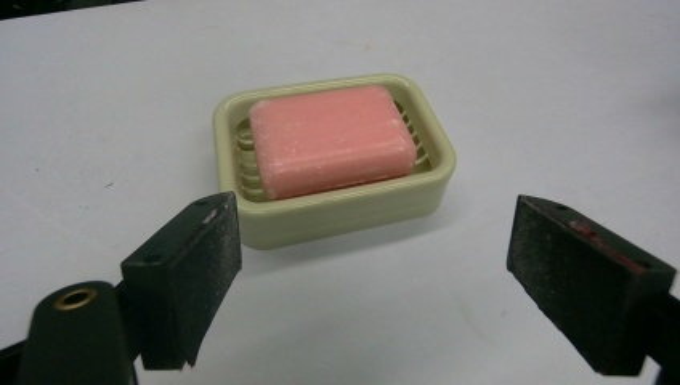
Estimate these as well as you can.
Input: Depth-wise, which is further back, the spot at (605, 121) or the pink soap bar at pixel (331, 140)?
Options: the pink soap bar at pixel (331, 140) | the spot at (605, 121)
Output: the spot at (605, 121)
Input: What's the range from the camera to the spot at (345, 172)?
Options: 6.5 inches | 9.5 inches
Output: 6.5 inches
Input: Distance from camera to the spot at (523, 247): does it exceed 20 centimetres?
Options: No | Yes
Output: No
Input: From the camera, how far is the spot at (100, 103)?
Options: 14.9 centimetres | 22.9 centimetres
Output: 22.9 centimetres
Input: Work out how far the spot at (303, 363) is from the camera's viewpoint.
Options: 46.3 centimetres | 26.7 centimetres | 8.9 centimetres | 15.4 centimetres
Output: 15.4 centimetres
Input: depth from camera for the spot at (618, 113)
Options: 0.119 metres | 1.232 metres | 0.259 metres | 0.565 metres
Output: 0.259 metres
